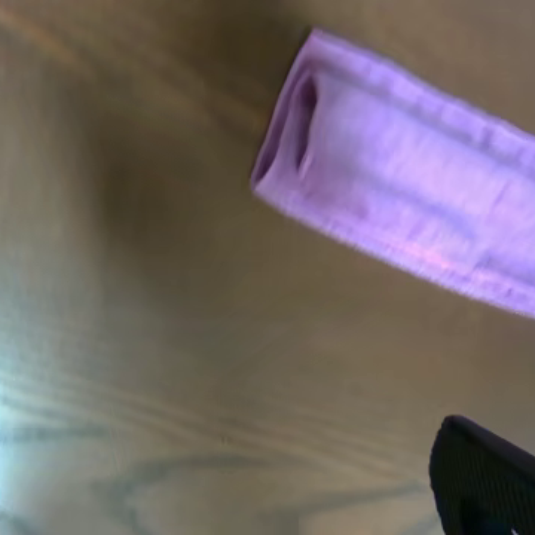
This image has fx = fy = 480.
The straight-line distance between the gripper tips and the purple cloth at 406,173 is 24.4cm.
